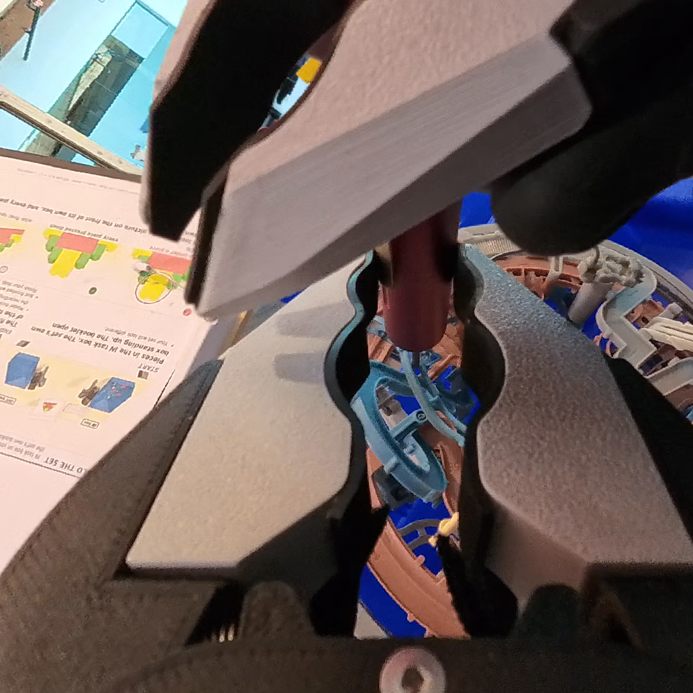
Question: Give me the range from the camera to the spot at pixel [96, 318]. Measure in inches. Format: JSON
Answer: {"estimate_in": 17.3}

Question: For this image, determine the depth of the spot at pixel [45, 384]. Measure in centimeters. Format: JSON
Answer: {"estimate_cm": 42.3}

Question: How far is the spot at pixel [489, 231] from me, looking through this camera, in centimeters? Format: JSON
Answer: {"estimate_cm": 24.3}

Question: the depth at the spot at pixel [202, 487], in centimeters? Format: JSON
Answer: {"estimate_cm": 7.7}

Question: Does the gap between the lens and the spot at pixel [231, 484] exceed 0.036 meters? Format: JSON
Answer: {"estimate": true}

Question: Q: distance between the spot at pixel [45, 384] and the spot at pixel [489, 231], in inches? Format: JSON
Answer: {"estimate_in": 13.4}

